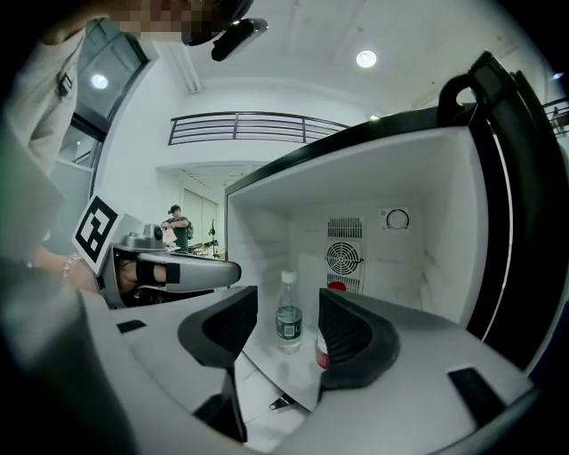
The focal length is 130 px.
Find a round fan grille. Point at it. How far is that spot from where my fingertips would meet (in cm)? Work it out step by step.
Where the fingertips would meet: pixel (277, 287), depth: about 10.7 cm
Round fan grille: pixel (342, 258), depth: about 29.5 cm
Forward = object depth - fingertip depth = 29.5 - 10.7 = 18.8 cm
Right of the fingertips: about 13.9 cm
Down from the fingertips: about 2.5 cm
Total distance = sqrt(forward^2 + right^2 + down^2) = sqrt(18.8^2 + 13.9^2 + 2.5^2) = 23.5 cm
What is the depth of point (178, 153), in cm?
211.6
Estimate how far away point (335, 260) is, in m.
0.31
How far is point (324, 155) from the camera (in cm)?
12.2
